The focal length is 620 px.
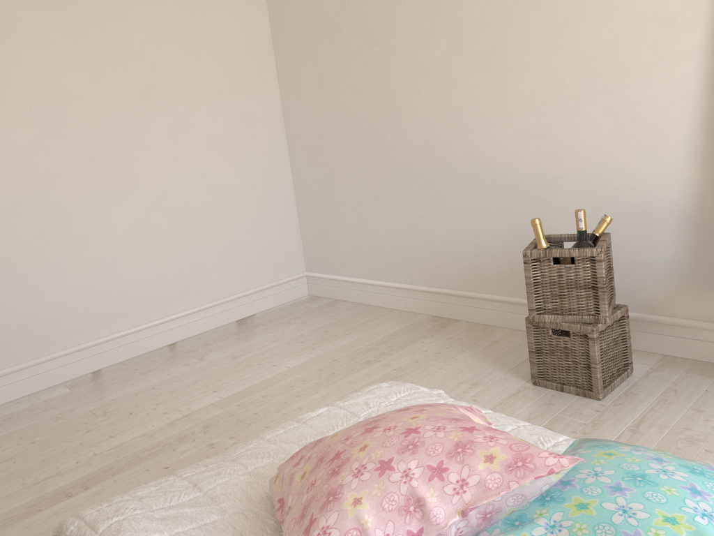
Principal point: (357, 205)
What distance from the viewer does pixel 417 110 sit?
10.4 feet

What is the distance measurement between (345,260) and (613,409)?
2.00 m

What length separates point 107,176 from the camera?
10.6ft

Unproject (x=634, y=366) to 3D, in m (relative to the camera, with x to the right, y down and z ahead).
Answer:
(1.08, 0.62, 2.40)

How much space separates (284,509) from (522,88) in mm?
2247

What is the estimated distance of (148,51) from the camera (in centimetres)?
339

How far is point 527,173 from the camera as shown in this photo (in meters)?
2.78

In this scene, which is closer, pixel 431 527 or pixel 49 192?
pixel 431 527

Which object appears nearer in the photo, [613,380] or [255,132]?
[613,380]

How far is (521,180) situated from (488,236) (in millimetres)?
344

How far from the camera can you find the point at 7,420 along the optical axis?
269 cm

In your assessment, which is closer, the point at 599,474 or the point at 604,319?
the point at 599,474

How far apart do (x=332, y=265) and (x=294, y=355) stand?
983 millimetres

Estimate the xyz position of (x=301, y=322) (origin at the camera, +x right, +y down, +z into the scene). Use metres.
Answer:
(-0.32, 0.67, 3.55)

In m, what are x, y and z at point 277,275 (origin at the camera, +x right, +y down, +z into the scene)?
(-0.51, 0.45, 3.98)

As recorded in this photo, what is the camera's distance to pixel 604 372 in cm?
220

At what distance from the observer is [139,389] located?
9.33ft

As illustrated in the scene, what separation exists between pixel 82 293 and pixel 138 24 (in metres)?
1.47

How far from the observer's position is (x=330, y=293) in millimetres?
3961

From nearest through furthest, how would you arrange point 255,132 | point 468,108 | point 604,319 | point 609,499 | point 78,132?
point 609,499
point 604,319
point 468,108
point 78,132
point 255,132

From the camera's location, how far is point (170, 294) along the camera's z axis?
3478mm

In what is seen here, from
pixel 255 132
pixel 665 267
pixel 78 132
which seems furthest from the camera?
pixel 255 132

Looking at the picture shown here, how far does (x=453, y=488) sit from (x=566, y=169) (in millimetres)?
2164
